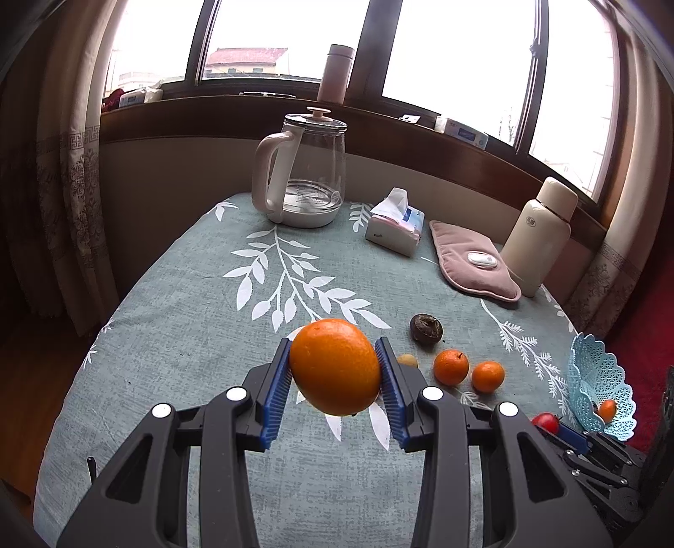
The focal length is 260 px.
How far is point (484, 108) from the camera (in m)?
0.58
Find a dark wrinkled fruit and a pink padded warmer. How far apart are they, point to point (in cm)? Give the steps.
Dark wrinkled fruit: pixel (424, 328), depth ~ 28.4 cm
Pink padded warmer: pixel (453, 240), depth ~ 47.4 cm
Offset in the image plane ~ 18.6 cm
Depth offset = 47.4 - 28.4 = 19.0 cm
Straight-line distance = sqrt(offset in the image plane**2 + depth offset**2) = sqrt(18.6**2 + 19.0**2) = 26.6 cm
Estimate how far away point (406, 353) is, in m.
0.25
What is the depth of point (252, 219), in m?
0.43
